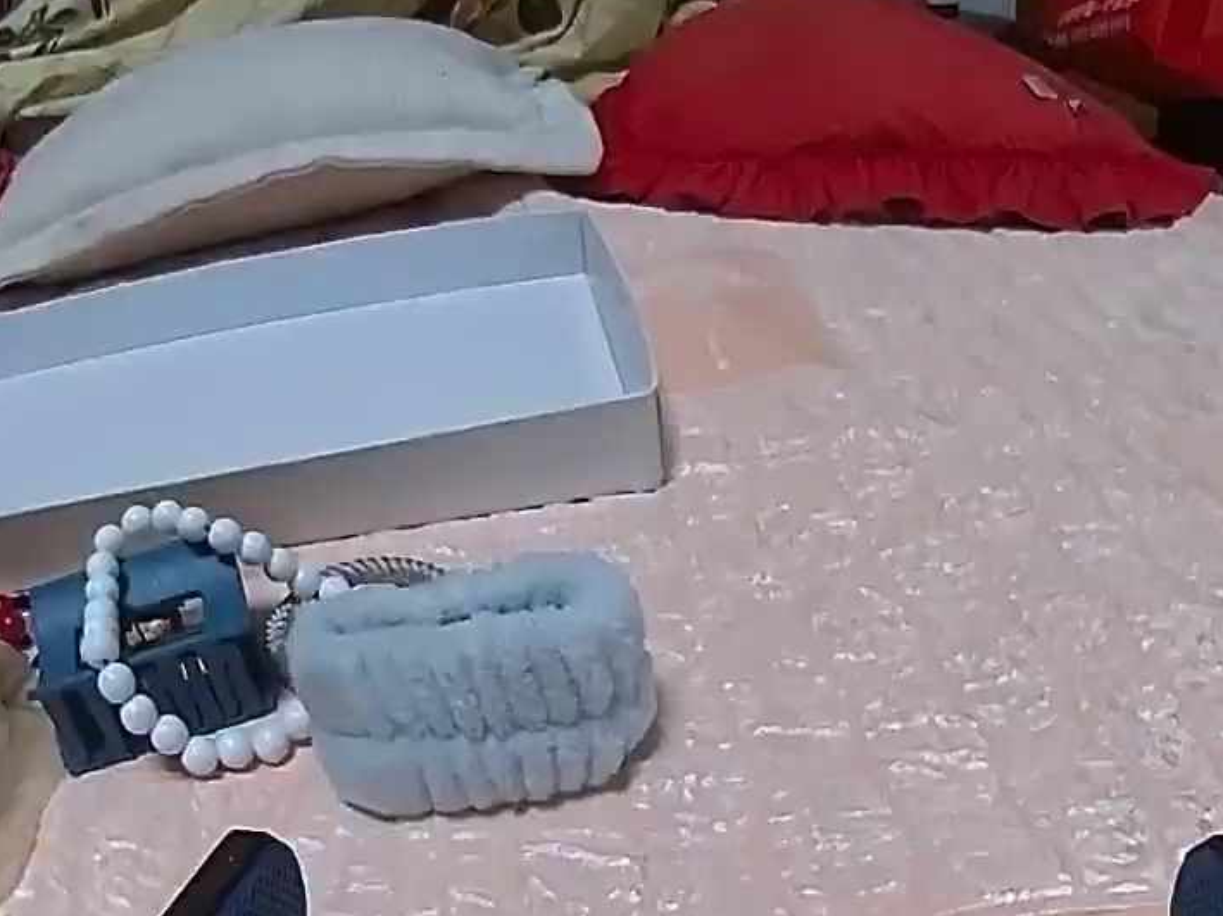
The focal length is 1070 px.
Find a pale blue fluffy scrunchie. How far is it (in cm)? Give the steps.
Pixel: (497, 687)
Opposite edges: (456, 575), (494, 808)
Apparent span = √((494 − 456)² + (808 − 575)²) = 236 px
True span ≈ 5.2 cm
Distance = focal length × true span / apparent span = 1070 × 5.2 / 236 = 23.6 cm
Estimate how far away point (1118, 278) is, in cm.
49.2
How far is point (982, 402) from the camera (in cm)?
38.3
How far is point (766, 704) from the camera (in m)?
0.257
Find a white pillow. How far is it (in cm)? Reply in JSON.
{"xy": [295, 126], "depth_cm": 53.5}
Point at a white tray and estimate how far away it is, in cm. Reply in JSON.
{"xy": [420, 375], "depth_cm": 41.2}
